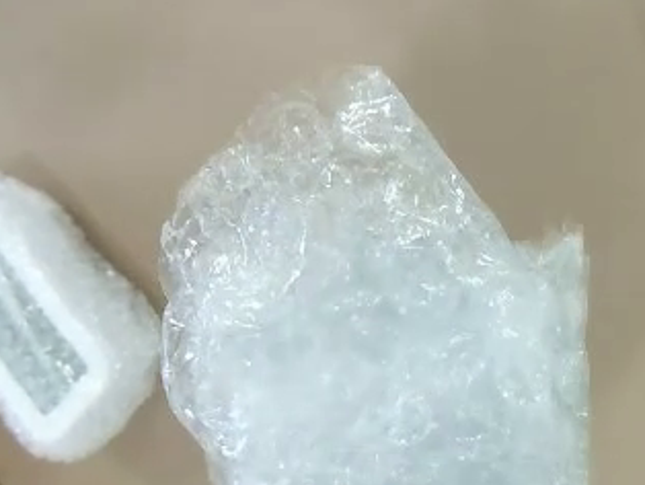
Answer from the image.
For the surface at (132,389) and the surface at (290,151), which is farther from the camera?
the surface at (132,389)

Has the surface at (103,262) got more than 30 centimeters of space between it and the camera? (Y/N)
Y

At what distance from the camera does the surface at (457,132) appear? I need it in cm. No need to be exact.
38 centimeters

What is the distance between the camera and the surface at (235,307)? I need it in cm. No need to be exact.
10 centimeters

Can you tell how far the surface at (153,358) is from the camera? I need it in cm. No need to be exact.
39 centimeters

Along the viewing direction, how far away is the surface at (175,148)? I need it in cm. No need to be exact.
41 centimeters

